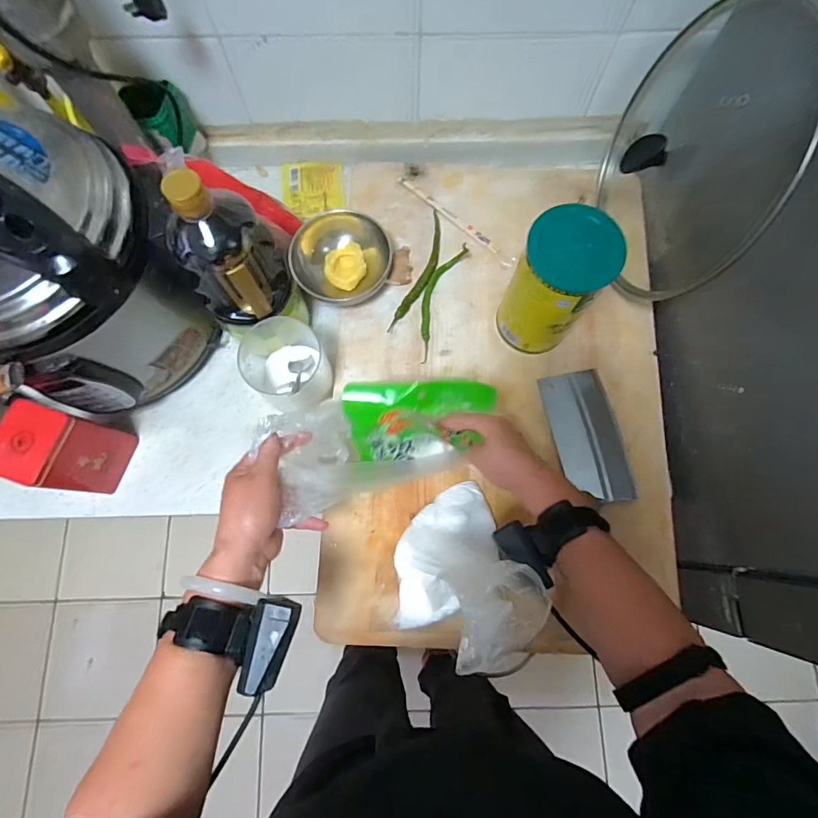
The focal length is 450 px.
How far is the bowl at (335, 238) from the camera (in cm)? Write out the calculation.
Edge pixels: (287, 256), (394, 256)
Physical size ≈ 15.0 cm
Size in pixels = 394 - 287 = 107 px
Distance from the camera = focal length × physical size / size in pixels = 450 × 15.0 / 107 = 63.1 cm
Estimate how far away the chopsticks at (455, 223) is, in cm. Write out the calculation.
Edge pixels: (401, 178), (514, 267)
Physical size ≈ 21.7 cm
Size in pixels = √((514 - 401)² + (267 - 178)²) = 144 px
Distance from the camera = focal length × physical size / size in pixels = 450 × 21.7 / 144 = 67.8 cm
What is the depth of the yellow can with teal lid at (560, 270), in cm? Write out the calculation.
Edge pixels: (588, 205), (529, 354)
Physical size ≈ 19.9 cm
Size in pixels = √((588 - 529)² + (354 - 205)²) = 160 px
Distance from the camera = focal length × physical size / size in pixels = 450 × 19.9 / 160 = 56.0 cm
